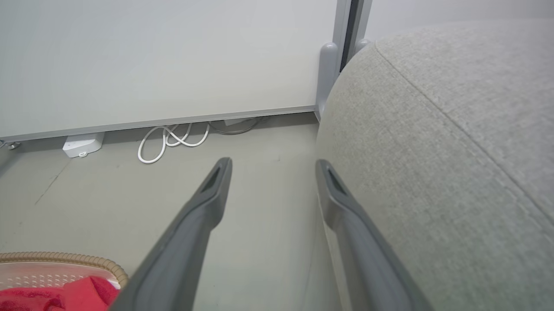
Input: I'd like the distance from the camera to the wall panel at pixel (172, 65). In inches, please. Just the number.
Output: 18.6
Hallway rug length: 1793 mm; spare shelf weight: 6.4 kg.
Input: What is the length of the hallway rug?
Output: 1793 mm
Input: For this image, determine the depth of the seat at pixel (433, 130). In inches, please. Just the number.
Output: 4.9
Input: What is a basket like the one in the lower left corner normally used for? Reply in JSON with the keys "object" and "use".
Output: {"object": "basket", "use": "holding and carrying loose items"}
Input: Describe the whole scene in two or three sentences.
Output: The view looks over a plain greyish floor towards a white panel, with a looped white cable and a small white box near its bottom edge. A rounded piece covered in light grey fabric fills the right side, and a basket holding red cloth sits in the lower left. Two grey gripper fingers extend into the view from the bottom.
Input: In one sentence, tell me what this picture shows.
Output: A gripper's two grey fingers reach over a pale floor, with a large grey fabric-covered object beside them and a white panel ahead.
